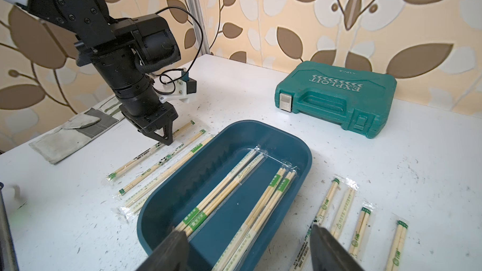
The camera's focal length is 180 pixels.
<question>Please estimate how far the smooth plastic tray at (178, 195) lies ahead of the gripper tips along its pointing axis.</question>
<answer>15.9 cm.</answer>
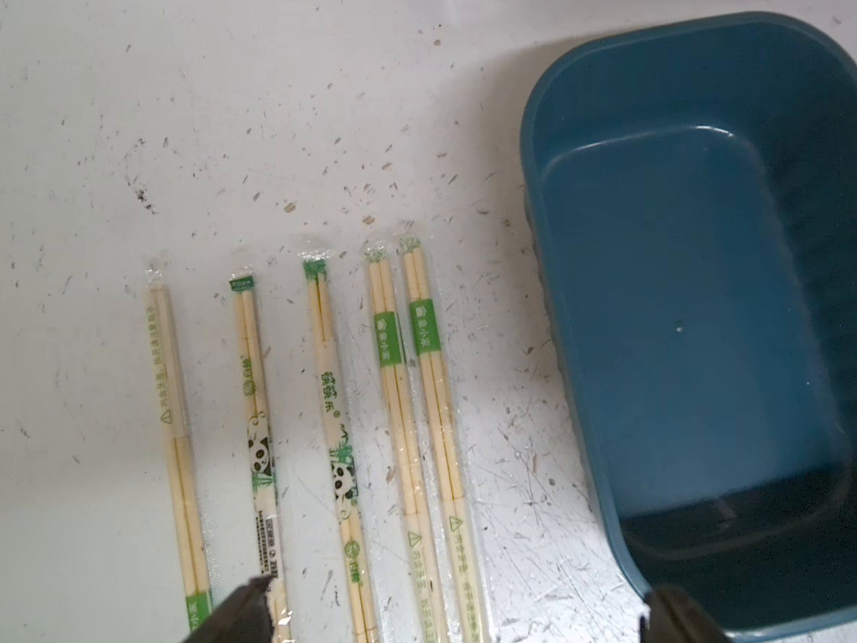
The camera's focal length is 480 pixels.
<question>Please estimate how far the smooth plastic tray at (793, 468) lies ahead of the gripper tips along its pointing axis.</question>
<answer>13.2 cm.</answer>
